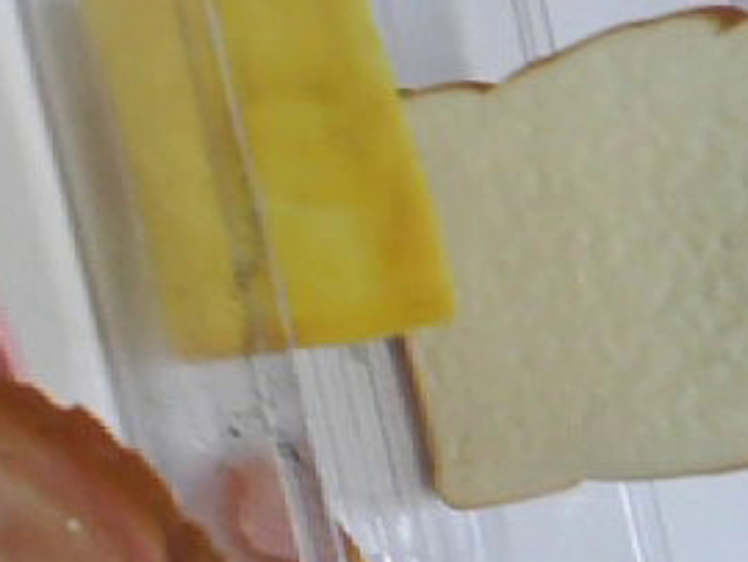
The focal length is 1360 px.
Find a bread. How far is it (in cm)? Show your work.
Position in the image: (721, 214)
Edge pixels: (661, 21), (727, 470)
Span in the image = √((727 − 661)² + (470 − 21)²) = 454 px
Real span ≈ 10.2 cm
Depth = focal length × real span ÷ span in the image = 1360 × 10.2 ÷ 454 = 30.6 cm
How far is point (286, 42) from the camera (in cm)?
23.3
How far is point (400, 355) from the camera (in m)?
0.354
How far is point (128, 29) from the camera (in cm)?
26.1
